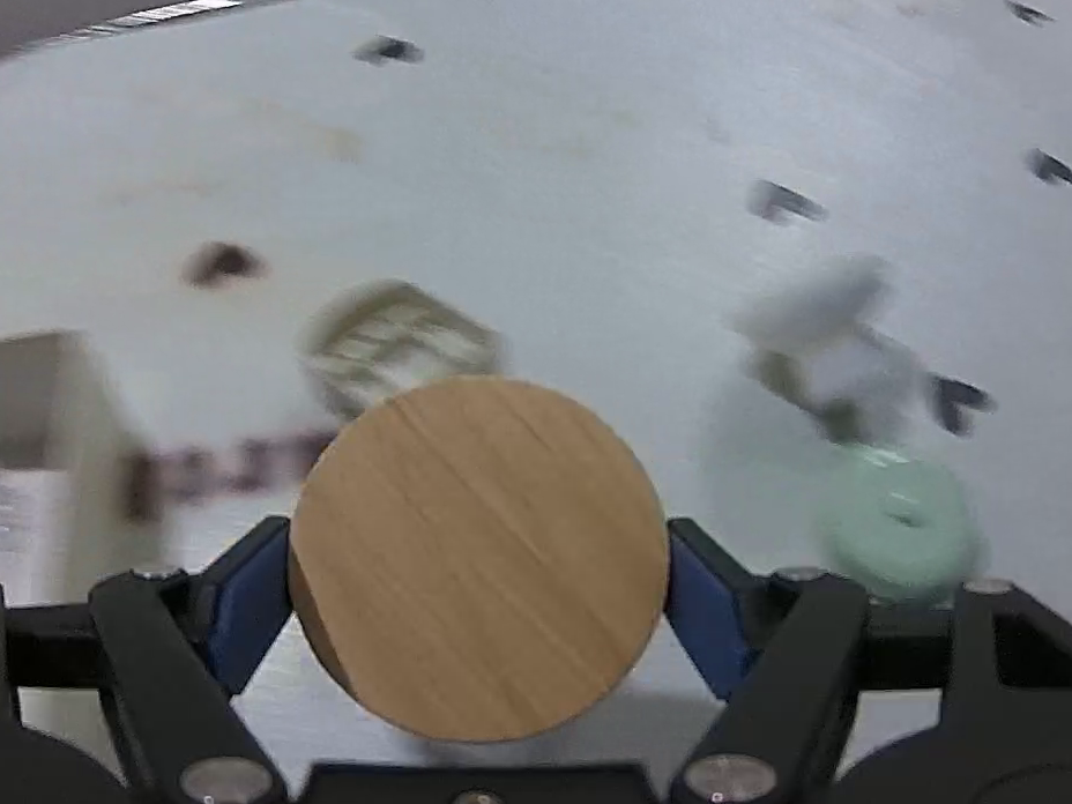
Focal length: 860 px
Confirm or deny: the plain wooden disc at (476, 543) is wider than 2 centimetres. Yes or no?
yes
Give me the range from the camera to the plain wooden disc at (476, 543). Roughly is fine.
12 centimetres
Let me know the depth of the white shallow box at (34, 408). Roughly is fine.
26 centimetres
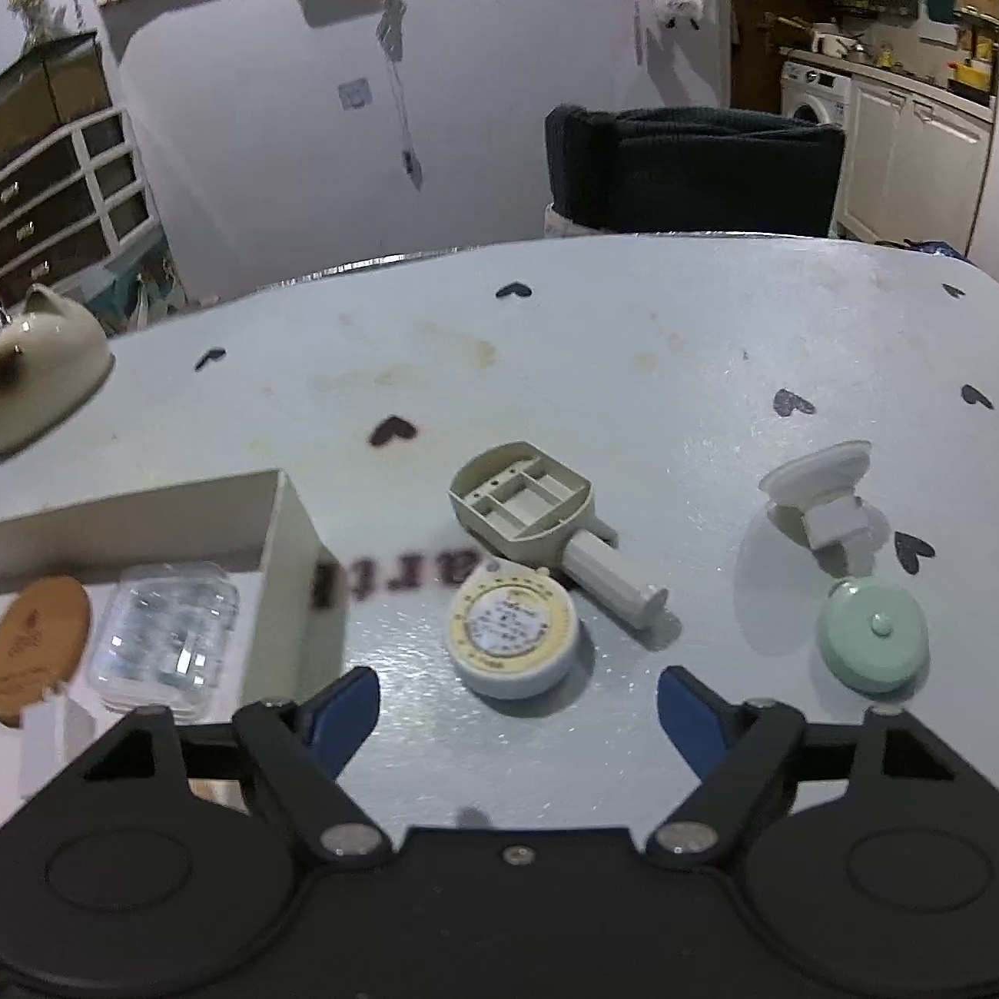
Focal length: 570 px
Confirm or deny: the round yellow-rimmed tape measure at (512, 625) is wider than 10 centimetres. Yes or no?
no
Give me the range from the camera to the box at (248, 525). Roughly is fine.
25 centimetres
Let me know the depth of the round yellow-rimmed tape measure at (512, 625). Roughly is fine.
21 centimetres
